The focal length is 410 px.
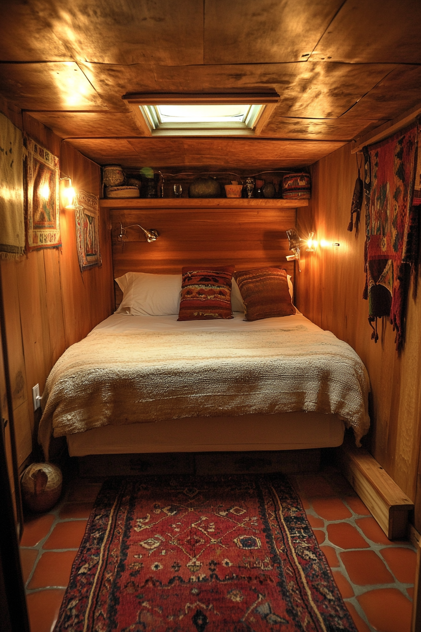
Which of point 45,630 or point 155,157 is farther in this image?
point 155,157

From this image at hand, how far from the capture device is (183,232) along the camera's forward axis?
3.98 m

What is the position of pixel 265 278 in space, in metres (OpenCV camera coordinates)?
(0.47, -0.32, 3.50)

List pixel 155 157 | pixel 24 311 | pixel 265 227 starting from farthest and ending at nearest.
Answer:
pixel 265 227, pixel 155 157, pixel 24 311

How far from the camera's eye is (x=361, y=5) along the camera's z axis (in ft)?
3.87

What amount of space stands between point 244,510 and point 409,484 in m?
0.79

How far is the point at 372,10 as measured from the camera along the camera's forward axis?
120cm

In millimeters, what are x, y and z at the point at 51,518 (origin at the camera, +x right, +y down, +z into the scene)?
(-782, 997, 2020)

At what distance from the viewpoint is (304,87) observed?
179 cm

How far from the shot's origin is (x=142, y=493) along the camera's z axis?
2.21m

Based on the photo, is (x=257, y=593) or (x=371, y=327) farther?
(x=371, y=327)

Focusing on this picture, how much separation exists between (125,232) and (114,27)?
2.71m

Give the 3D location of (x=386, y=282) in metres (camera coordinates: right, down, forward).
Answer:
(0.89, -0.17, 2.07)

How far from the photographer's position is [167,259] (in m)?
4.02

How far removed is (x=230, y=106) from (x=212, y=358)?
147 centimetres

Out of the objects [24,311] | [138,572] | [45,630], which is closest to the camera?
[45,630]

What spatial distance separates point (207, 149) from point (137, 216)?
1.20m

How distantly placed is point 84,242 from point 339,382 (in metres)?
2.03

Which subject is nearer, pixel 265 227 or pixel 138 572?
pixel 138 572

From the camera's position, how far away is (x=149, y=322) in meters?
3.26

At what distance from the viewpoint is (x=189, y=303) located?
11.2 ft

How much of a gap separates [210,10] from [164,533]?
2.03 meters

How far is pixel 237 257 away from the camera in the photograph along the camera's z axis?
403 cm
